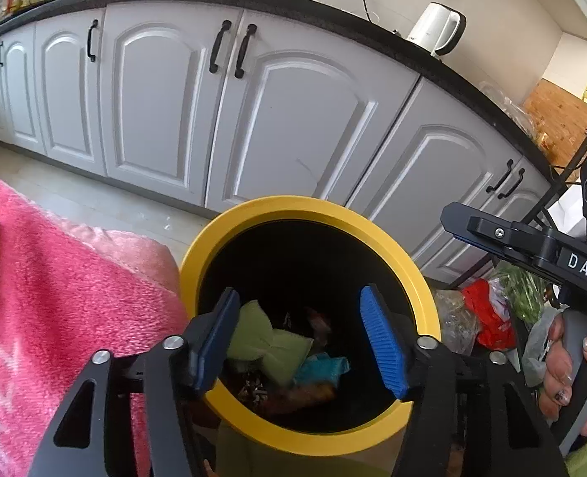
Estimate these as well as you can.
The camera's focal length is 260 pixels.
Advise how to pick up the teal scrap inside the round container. Lower the open gripper through the container's opening, avoid hitting the rim, and pinch the scrap gently.
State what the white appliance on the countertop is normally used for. Boiling water
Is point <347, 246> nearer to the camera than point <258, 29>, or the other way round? point <347, 246>
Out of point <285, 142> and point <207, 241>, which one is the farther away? point <285, 142>
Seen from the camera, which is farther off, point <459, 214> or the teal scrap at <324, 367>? the teal scrap at <324, 367>
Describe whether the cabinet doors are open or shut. The cabinet doors are shut.
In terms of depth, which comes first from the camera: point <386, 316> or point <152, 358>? point <152, 358>
